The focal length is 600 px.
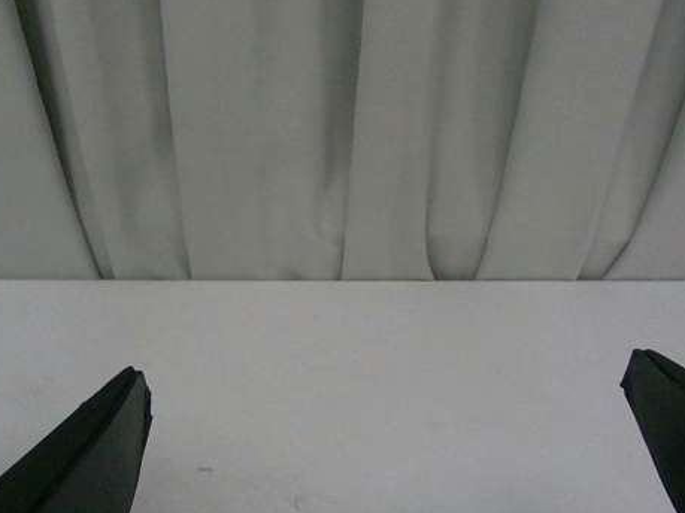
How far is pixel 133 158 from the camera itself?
49.7cm

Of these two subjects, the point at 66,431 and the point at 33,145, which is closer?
the point at 66,431

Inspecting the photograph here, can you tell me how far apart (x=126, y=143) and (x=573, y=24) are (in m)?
0.356

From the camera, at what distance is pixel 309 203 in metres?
0.522

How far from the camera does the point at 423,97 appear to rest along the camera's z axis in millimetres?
450

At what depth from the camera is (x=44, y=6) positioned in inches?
16.45

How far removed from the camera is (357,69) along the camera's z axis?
456 mm

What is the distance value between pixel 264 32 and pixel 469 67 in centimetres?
15.6

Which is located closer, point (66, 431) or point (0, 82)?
point (66, 431)

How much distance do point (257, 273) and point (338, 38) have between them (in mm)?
241

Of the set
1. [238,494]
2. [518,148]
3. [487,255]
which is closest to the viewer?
[238,494]

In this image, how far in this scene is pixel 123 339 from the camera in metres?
0.510

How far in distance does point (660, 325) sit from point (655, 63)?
0.756ft

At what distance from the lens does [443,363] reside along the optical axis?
49.5cm

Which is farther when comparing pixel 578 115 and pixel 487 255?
pixel 487 255

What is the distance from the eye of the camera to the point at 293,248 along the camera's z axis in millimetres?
556

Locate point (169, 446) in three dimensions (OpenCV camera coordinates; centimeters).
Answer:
(-12.2, 13.4, 41.5)

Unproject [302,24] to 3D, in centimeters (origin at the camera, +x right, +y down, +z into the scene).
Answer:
(-2.9, -16.9, 42.5)

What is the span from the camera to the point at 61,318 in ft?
1.741

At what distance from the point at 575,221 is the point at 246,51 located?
12.26 inches

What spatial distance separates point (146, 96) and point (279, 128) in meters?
0.109

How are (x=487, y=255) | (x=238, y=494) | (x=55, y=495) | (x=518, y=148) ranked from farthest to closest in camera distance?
(x=487, y=255)
(x=518, y=148)
(x=238, y=494)
(x=55, y=495)

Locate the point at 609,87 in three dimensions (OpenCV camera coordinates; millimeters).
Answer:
(195, -124, 437)
